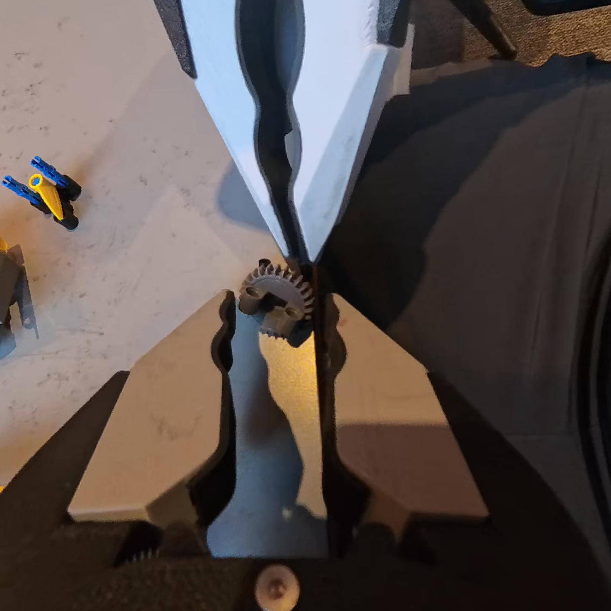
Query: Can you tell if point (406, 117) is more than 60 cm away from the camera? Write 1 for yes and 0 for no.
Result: 0
